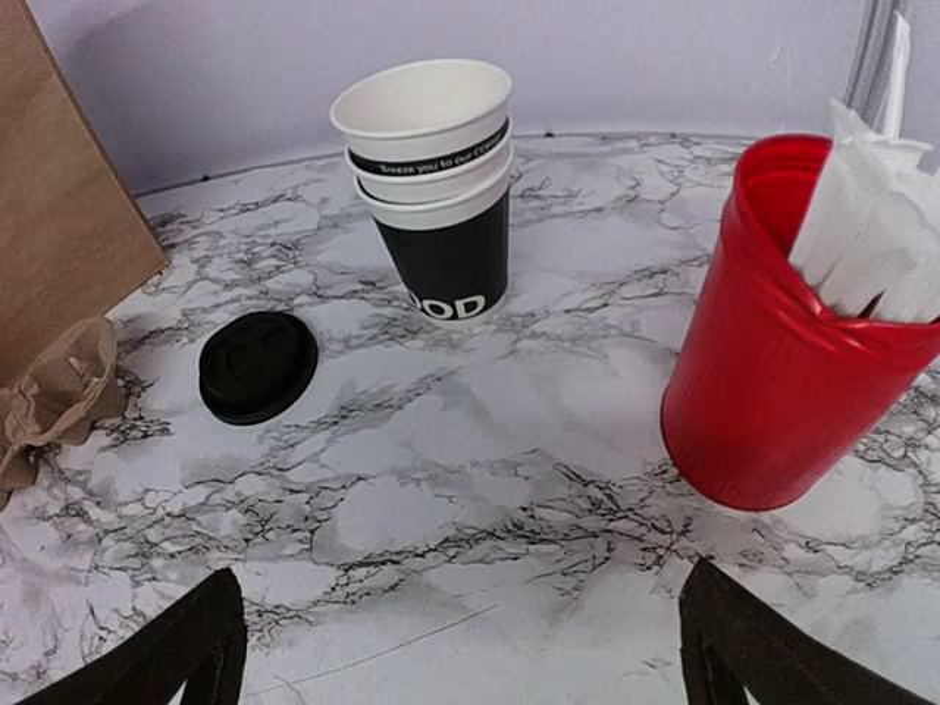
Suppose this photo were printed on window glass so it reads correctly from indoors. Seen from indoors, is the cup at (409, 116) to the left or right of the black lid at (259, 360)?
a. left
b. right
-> b
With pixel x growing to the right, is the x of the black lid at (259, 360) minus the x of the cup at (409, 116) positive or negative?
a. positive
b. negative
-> b
